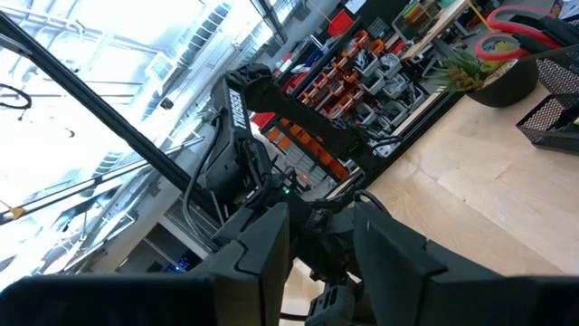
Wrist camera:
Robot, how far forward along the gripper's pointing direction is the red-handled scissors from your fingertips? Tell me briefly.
30.2 cm or so.

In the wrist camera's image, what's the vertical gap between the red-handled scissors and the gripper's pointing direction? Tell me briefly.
You need 9.7 cm up.

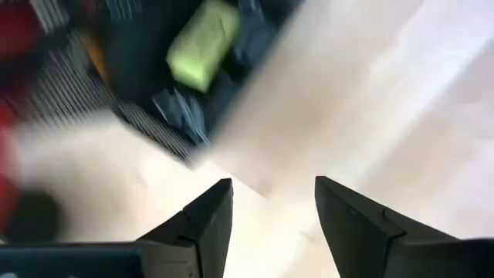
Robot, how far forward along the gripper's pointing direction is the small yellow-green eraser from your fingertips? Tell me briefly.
4.7 cm or so.

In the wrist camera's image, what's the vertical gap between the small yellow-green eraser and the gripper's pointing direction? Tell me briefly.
You need 5.8 cm up.

